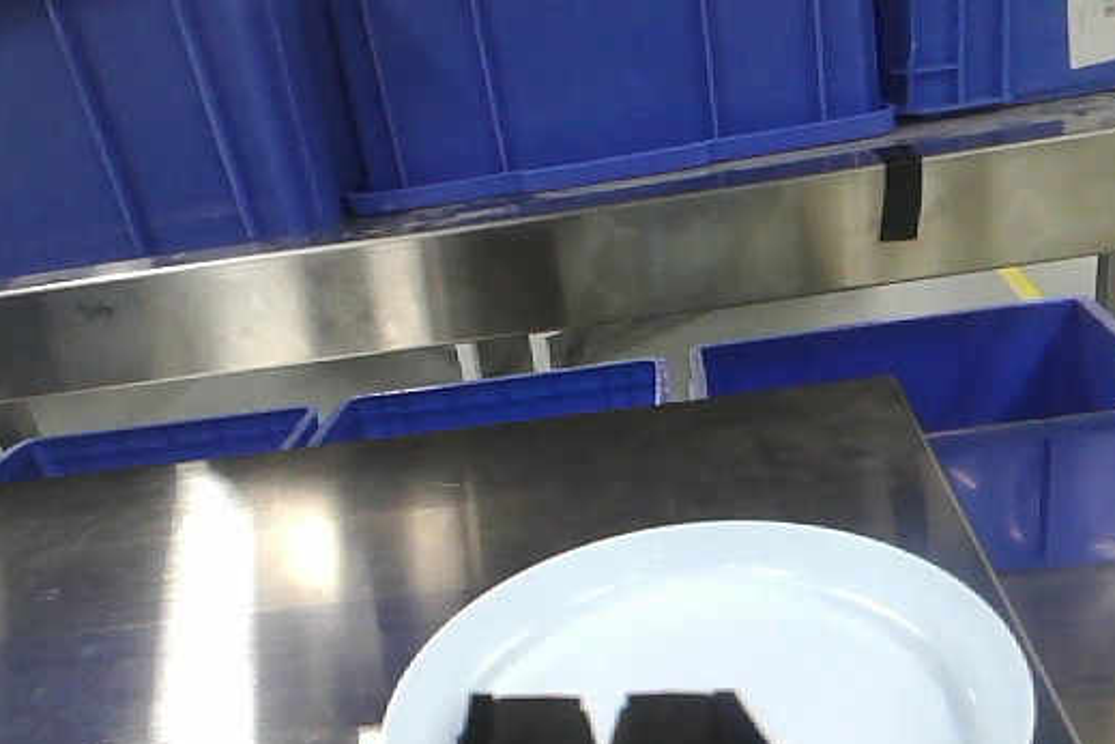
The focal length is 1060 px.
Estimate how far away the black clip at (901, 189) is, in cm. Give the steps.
Physical span ≈ 4.5 cm
Endpoints: (901, 145), (901, 239)
Apparent span = 239 − 145 = 94 px
Distance = focal length × physical span ÷ apparent span = 1060 × 4.5 ÷ 94 = 50.7 cm
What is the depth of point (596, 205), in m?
0.515
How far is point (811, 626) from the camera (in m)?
0.354
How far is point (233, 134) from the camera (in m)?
0.611
